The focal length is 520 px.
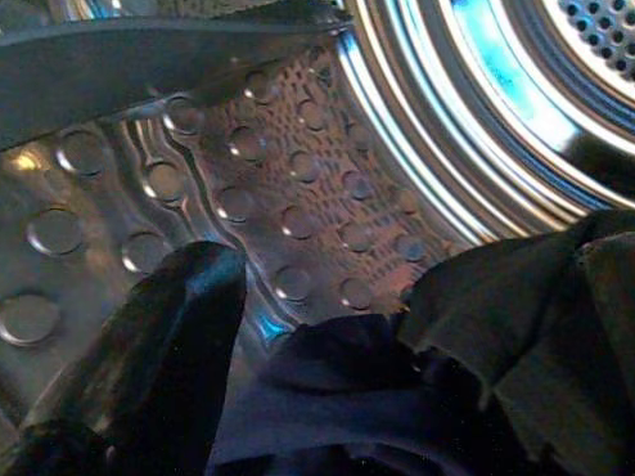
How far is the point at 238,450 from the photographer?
154 millimetres

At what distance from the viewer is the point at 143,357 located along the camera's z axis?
0.210 ft

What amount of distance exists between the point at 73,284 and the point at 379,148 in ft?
0.829

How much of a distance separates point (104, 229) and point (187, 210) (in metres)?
0.056

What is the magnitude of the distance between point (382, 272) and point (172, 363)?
0.312m

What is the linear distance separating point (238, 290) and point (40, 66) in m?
0.145

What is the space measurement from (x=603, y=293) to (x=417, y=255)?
302 mm

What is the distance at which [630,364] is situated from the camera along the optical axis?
81mm

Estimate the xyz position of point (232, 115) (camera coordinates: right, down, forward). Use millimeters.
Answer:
(-54, -79, 339)

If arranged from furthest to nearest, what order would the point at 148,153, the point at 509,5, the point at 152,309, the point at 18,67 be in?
the point at 509,5 > the point at 148,153 > the point at 18,67 > the point at 152,309

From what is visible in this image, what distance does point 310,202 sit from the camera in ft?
1.187

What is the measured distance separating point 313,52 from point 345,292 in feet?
0.592

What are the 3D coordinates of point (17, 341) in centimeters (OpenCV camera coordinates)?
(-11.2, 3.9, 20.0)

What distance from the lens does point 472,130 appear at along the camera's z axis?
402 millimetres

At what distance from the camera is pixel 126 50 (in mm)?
216

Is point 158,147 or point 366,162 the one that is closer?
point 158,147

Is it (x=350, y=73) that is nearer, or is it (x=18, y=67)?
(x=18, y=67)

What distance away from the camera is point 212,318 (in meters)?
0.081

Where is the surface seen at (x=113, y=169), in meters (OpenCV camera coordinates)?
(-0.100, -0.034, 0.263)

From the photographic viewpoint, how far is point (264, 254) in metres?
0.327

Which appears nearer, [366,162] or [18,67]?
[18,67]

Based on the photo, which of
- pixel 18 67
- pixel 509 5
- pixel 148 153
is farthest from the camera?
pixel 509 5

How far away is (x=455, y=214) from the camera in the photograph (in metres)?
0.406
